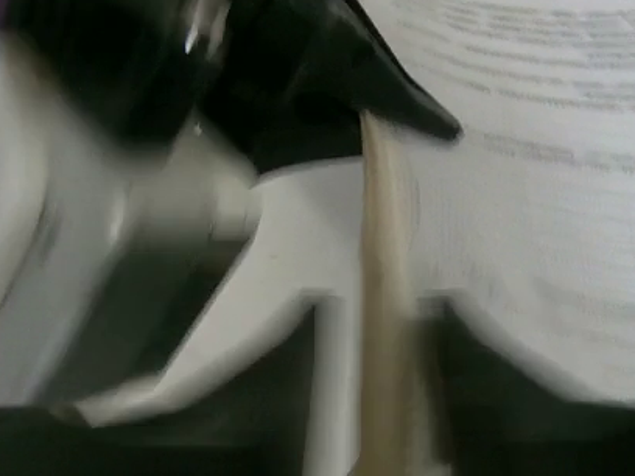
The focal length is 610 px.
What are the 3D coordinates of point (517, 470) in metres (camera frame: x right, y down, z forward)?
(0.022, 0.026, 0.066)

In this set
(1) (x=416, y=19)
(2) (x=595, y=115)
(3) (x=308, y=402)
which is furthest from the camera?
(1) (x=416, y=19)

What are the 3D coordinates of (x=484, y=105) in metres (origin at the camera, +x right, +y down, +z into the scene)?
(0.083, -0.066, 0.293)

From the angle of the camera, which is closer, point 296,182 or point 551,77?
point 551,77

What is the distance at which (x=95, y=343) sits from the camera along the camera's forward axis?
0.081 m

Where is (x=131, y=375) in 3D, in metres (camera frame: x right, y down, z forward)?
(-0.028, 0.020, 0.096)

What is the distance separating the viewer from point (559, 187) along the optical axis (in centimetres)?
28.0

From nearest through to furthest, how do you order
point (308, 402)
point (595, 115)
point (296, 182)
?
point (308, 402)
point (595, 115)
point (296, 182)

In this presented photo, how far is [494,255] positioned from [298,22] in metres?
0.197

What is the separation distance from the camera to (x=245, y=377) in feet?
0.310

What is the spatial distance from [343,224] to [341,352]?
0.067 m

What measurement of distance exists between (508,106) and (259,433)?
246 millimetres

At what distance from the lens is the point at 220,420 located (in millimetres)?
75

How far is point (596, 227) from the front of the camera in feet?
0.901

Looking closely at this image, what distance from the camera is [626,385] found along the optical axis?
27.3 cm

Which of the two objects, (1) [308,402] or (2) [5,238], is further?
(1) [308,402]

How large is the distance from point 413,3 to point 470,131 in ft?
0.240

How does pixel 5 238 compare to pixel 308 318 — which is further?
pixel 308 318

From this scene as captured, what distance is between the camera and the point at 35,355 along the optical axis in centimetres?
7.6

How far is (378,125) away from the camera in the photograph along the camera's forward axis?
18.5cm

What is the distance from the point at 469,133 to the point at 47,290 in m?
0.253

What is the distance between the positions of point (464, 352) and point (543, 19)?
0.757 ft

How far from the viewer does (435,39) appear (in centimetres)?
30.1
